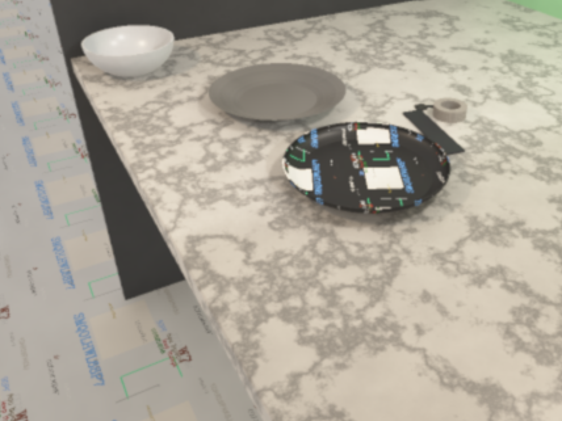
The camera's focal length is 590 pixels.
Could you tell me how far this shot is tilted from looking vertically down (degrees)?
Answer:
54
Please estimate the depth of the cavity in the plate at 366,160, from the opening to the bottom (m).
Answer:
0.018
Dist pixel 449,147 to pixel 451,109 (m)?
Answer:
0.096
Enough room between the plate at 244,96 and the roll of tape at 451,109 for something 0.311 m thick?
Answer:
No.
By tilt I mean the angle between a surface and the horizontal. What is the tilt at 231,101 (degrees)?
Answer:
21
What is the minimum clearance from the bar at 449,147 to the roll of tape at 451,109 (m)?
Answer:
0.010
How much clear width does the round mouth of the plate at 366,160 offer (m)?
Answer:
0.219
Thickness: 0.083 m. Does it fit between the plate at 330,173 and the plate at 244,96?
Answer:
No.
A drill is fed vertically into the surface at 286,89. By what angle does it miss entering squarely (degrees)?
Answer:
1
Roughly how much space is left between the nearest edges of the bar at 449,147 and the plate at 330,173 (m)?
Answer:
0.023
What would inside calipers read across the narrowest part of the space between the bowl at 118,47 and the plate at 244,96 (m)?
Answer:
0.118
